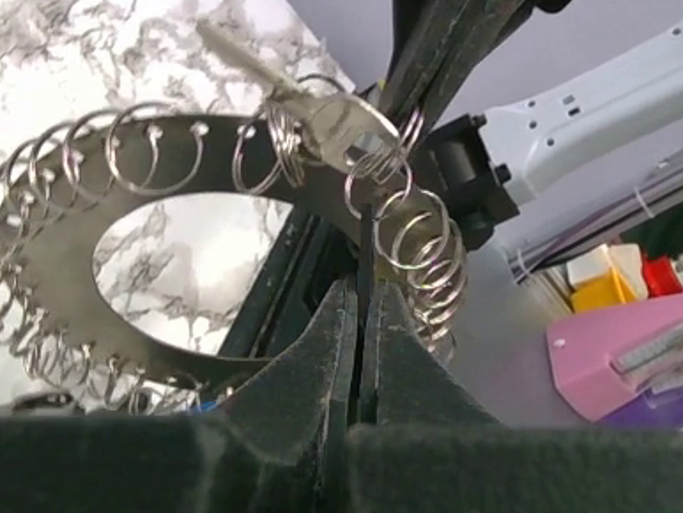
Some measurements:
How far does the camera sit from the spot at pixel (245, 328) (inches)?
Roughly 17.3 in
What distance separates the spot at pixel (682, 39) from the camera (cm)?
Roughly 44.6 cm
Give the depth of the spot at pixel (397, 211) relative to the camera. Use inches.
Roughly 6.8 in
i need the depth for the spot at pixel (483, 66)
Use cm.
Roughly 77.3 cm
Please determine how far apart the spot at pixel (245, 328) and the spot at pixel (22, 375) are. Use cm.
Roughly 15.0 cm
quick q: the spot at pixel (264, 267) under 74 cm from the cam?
Yes
